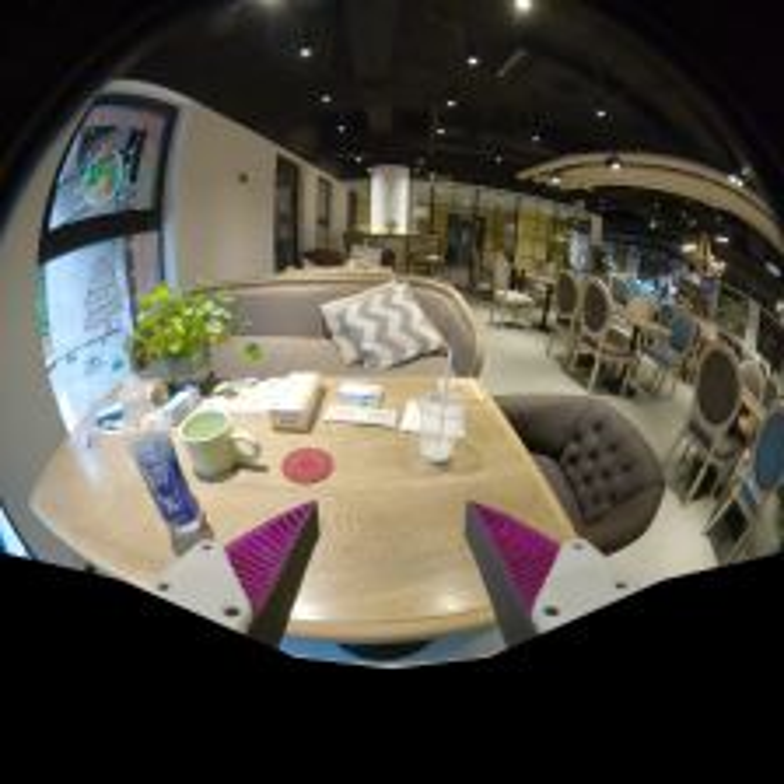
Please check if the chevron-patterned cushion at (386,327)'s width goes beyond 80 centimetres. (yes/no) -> No.
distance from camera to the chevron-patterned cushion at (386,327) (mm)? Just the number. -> 1403
